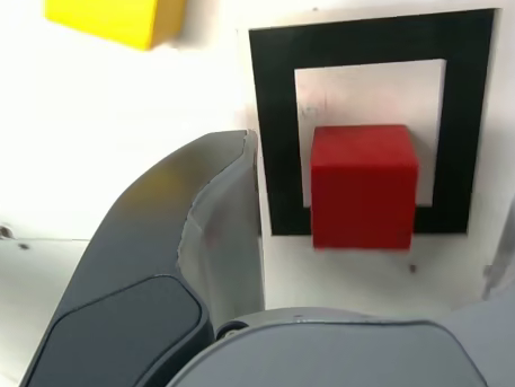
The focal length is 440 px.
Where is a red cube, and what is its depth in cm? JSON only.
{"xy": [363, 166], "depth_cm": 16.6}
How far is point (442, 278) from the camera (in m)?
0.231
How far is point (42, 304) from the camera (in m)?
0.292
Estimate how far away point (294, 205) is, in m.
0.224
